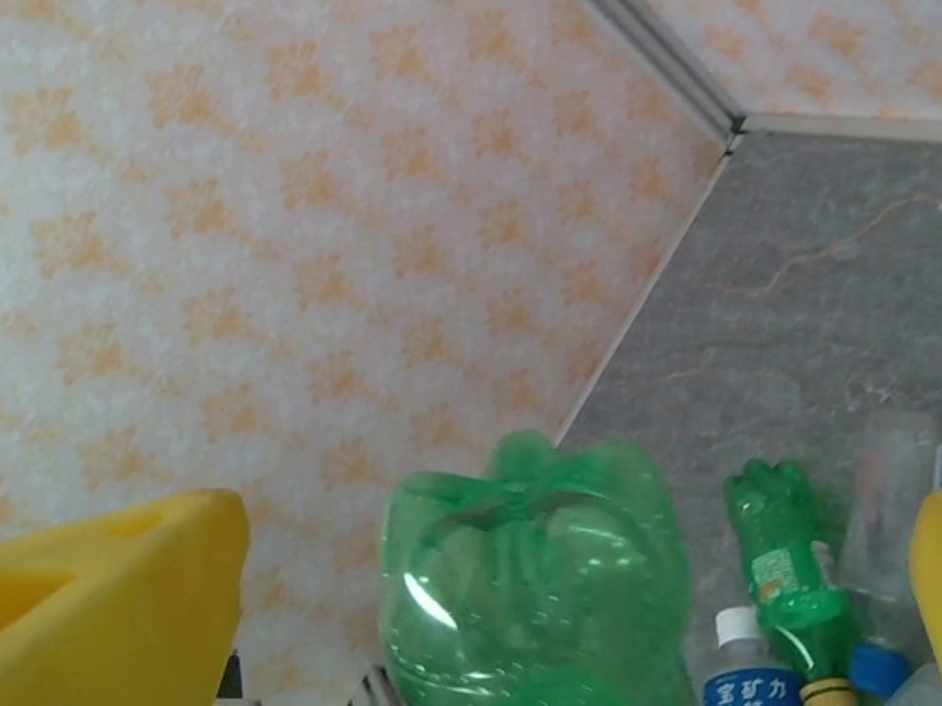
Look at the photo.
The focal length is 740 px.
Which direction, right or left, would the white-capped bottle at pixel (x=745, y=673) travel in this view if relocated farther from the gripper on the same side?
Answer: right
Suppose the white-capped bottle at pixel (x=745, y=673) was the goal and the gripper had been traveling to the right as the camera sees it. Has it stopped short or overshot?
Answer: stopped short
